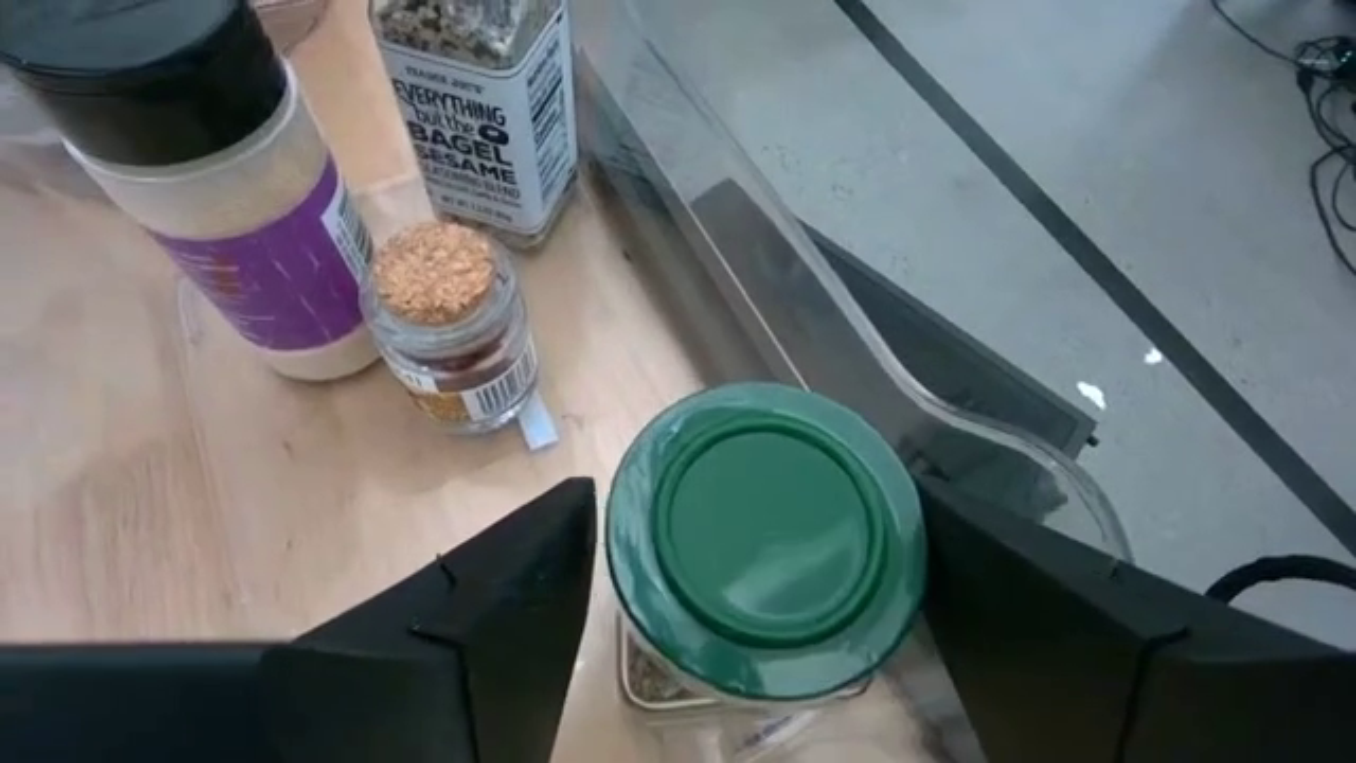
From the camera's viewpoint, the closer of the everything bagel sesame jar at <477, 107> and the purple-labelled shaker at <212, 191> is the purple-labelled shaker.
Of the small cork-topped jar at <443, 318> and the green-lidded jar at <765, 528>, the camera is closer to the green-lidded jar.
Side to side, the width of the green-lidded jar at <765, 528> is about 1.6 inches.
The actual distance between the small cork-topped jar at <443, 318> and the purple-labelled shaker at <212, 191> is close to 2.2 inches.
The real-world distance between the green-lidded jar at <765, 528> and the everything bagel sesame jar at <477, 107> is approximately 6.1 inches.
